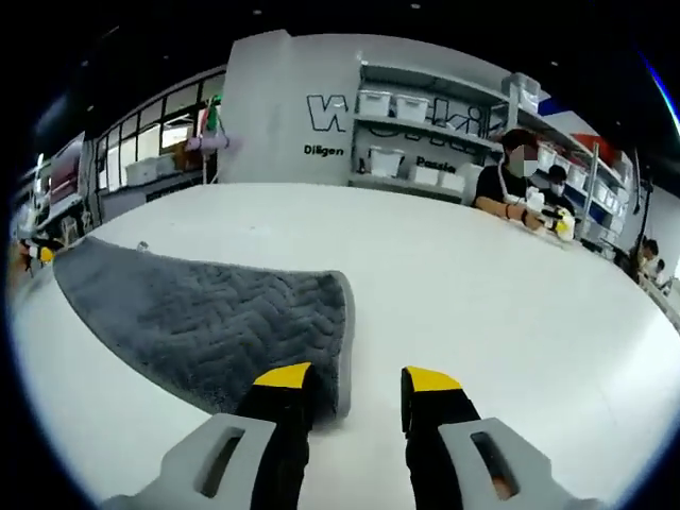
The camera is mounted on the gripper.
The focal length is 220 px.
Out of the spot at pixel [257, 122] and the spot at pixel [197, 192], closest to the camera is the spot at pixel [197, 192].
The camera is separated from the spot at pixel [250, 372] by 12 cm.
The photo places the spot at pixel [185, 276] at a depth of 20 cm.
The depth of the spot at pixel [267, 146] is 228 cm.
For the spot at pixel [510, 151] versus the spot at pixel [414, 111], closer to the camera is the spot at pixel [510, 151].
Measured in 3D, the distance from the spot at pixel [267, 146] to the spot at pixel [510, 151] is 248 cm.
